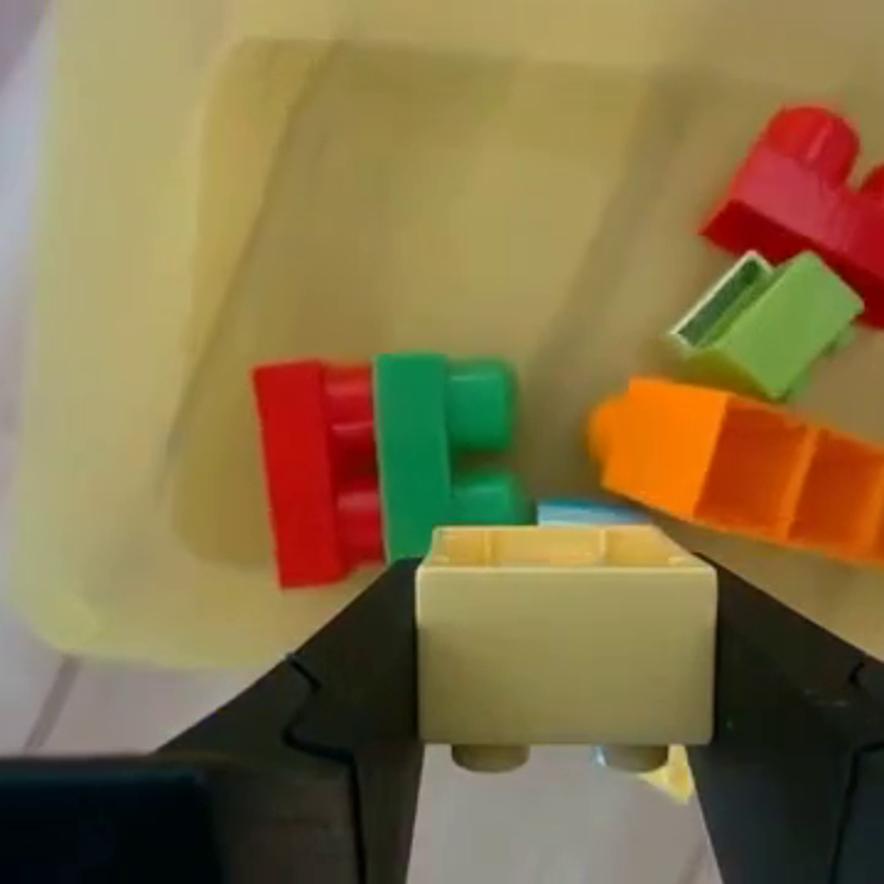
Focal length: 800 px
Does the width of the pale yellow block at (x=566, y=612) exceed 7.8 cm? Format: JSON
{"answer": false}
